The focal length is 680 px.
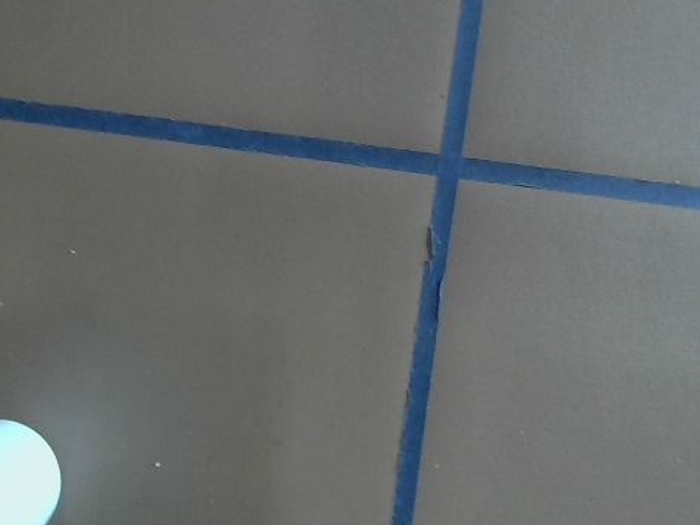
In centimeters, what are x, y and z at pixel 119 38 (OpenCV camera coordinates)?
(-10.7, -10.4, 31.1)

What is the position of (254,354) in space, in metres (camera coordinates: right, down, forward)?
(-0.045, 0.043, 0.314)

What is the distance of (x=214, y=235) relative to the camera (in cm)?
31.3

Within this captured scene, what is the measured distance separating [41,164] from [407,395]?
202mm

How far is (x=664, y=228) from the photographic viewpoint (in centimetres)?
31.7

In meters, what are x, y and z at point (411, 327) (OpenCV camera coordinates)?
(0.029, 0.030, 0.316)

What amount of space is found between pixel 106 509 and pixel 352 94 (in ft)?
0.743

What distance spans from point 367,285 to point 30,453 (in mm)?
168

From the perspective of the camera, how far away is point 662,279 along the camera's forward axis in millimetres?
318

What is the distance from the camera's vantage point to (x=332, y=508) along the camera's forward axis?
1.037 ft

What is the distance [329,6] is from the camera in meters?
0.312

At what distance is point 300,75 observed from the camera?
0.313 meters

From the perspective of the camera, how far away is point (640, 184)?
31.7cm

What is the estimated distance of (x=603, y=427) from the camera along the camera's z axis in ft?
1.044

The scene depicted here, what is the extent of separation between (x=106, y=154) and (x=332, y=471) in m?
0.182

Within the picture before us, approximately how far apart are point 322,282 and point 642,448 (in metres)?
0.167

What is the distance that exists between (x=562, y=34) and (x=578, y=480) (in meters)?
0.206

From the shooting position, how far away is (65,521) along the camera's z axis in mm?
313
